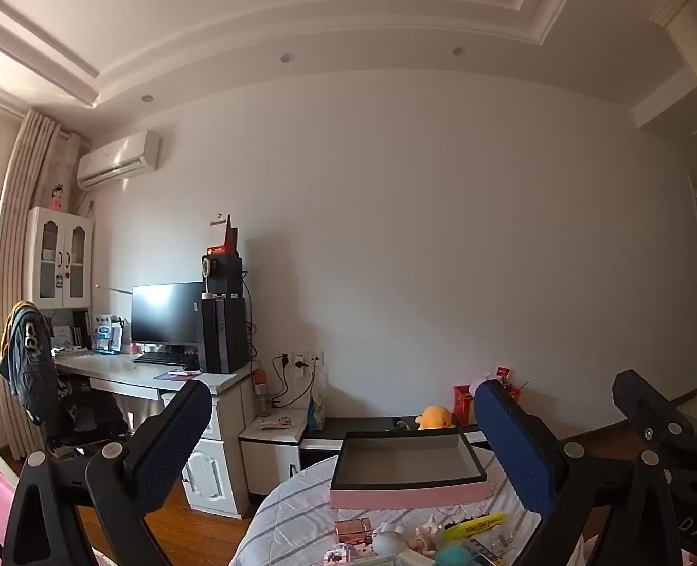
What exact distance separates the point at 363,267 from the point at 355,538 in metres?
1.43

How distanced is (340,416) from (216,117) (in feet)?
6.89

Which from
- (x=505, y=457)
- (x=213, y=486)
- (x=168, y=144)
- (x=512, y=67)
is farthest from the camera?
(x=168, y=144)

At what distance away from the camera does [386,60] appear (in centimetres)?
168.1

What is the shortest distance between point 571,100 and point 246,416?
3058 millimetres

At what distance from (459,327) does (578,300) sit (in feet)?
2.80

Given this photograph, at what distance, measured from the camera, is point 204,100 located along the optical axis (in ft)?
6.15

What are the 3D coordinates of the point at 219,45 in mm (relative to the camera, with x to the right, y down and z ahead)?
(-780, -1474, 1423)

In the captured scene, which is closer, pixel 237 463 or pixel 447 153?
pixel 237 463

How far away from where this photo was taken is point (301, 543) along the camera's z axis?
0.35 m

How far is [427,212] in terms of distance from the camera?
1.71m

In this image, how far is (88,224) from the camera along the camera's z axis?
72.08 inches

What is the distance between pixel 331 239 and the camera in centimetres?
173.2

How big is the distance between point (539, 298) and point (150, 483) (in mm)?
1964

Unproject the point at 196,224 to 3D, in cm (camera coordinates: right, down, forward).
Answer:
(-94.6, -36.9, 180.1)

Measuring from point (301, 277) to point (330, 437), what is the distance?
33.83 inches

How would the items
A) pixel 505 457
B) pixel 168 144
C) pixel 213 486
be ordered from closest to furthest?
pixel 505 457 < pixel 213 486 < pixel 168 144

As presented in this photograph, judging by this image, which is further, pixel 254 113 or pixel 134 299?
pixel 254 113

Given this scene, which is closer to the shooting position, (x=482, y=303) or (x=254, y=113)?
(x=482, y=303)

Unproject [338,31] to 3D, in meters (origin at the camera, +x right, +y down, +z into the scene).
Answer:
(-0.048, -1.447, 1.398)

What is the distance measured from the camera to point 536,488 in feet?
0.21

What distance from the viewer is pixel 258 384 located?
157.0 centimetres

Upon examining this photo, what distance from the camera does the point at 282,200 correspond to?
69.70 inches
